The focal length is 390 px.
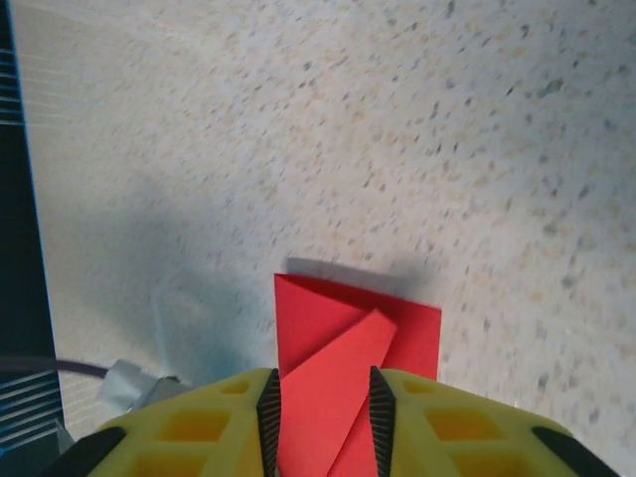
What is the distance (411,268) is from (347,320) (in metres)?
0.036

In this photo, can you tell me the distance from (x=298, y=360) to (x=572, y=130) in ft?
0.515

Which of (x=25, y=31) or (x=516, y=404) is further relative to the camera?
(x=25, y=31)

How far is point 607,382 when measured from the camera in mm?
119

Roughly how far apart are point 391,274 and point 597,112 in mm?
92

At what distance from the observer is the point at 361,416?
0.186m

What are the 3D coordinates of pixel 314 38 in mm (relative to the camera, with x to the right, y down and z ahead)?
(-2, -96, 182)

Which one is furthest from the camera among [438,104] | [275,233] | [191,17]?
[191,17]

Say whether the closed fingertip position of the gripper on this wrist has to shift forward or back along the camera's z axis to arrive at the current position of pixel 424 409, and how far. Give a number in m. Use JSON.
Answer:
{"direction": "back", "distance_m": 0.024}

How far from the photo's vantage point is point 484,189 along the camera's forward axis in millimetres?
138

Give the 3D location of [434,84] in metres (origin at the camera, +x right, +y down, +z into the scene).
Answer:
(0.043, -0.059, 0.146)

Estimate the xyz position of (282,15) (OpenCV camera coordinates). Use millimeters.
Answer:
(-19, -115, 195)

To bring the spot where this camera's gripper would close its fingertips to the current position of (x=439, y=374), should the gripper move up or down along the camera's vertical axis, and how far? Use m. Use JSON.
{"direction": "down", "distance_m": 0.019}

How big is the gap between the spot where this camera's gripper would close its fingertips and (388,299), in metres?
0.083

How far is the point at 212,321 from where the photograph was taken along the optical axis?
0.912 ft

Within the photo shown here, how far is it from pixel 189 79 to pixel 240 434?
0.255 metres

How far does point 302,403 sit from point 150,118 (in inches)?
9.62

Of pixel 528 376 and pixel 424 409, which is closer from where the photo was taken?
pixel 424 409

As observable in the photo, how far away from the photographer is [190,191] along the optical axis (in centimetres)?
27.7

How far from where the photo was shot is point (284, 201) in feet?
0.690

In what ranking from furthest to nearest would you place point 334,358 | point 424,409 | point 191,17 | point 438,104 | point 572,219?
point 191,17
point 334,358
point 438,104
point 572,219
point 424,409

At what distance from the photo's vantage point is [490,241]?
139 millimetres

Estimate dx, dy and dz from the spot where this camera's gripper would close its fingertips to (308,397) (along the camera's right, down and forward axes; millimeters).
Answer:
(-7, 43, 101)

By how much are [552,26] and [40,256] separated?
0.775 m

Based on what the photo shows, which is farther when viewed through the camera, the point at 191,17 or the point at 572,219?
the point at 191,17

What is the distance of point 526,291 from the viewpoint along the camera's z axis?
0.434ft

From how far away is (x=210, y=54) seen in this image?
0.241 m
